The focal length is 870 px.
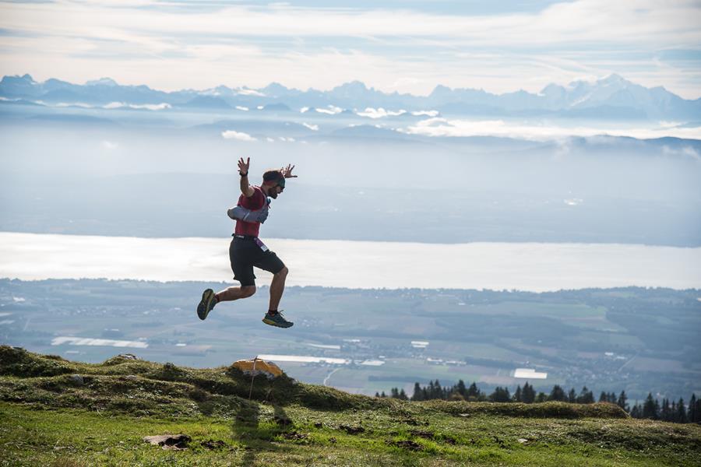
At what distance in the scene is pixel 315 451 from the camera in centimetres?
1442

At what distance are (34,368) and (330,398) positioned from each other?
6353 millimetres

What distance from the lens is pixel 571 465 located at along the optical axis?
1520cm

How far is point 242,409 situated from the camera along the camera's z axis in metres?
17.2

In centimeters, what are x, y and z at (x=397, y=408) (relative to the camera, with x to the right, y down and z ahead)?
(104, 385, 1909)

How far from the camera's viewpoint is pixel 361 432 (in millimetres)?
16438

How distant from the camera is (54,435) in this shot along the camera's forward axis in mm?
13516

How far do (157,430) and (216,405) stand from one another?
2.56 meters

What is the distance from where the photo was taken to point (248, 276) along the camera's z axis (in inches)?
694

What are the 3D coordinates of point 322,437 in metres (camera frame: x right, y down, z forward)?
(-0.49, 3.64, 15.50)

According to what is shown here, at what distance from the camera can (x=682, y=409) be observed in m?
51.4

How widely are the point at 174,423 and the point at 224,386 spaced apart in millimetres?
3168

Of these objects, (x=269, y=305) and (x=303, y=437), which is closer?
(x=303, y=437)

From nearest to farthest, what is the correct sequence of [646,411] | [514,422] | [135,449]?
1. [135,449]
2. [514,422]
3. [646,411]

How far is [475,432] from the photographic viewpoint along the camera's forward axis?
57.1 ft

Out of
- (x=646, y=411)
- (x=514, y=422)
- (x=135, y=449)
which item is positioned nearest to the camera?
(x=135, y=449)

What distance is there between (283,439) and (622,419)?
8841 millimetres

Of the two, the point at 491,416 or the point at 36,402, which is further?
the point at 491,416

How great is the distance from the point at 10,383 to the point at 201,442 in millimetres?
4960

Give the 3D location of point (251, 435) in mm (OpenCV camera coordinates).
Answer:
(-1723, 3535, 15156)

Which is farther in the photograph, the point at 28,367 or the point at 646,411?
the point at 646,411

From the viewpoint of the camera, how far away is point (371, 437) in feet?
52.7

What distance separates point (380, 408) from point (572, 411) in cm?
483
